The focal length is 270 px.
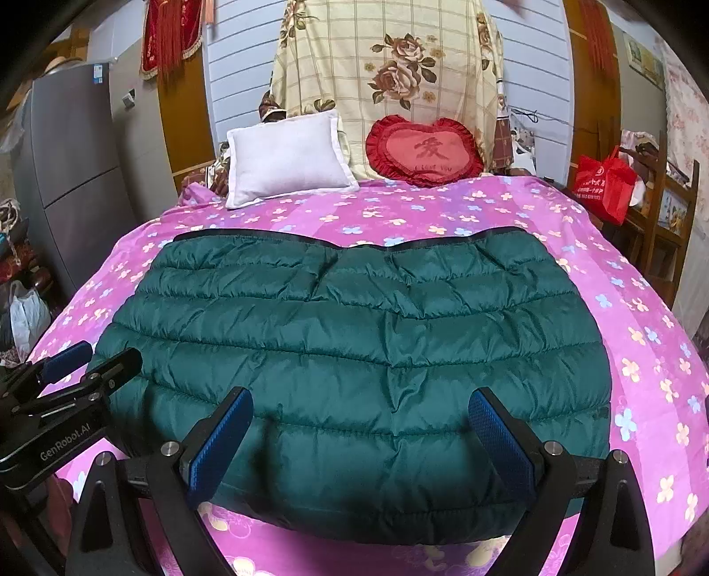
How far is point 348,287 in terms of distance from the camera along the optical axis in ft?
0.662

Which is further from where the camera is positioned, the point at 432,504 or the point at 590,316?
the point at 590,316

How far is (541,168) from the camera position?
3.121 ft

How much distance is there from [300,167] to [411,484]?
35.04 inches

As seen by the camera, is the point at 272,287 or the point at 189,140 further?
the point at 189,140

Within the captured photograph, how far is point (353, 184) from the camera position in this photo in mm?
837

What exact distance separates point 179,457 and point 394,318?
154 millimetres

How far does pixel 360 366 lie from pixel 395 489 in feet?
0.237

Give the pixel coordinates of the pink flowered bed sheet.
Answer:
[656,336]

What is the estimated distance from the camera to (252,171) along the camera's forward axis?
0.763 meters

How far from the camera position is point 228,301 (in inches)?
7.50

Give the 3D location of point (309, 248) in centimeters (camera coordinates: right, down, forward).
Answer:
(-4.4, -6.1, 24.7)

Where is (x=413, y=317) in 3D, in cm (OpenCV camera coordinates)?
(4.1, 0.2, 19.6)

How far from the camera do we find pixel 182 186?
34.67 inches

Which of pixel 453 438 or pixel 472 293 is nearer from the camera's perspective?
pixel 453 438

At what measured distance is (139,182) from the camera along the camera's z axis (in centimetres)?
120.1

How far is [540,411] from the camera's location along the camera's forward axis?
126mm

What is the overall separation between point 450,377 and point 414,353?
2.8 centimetres
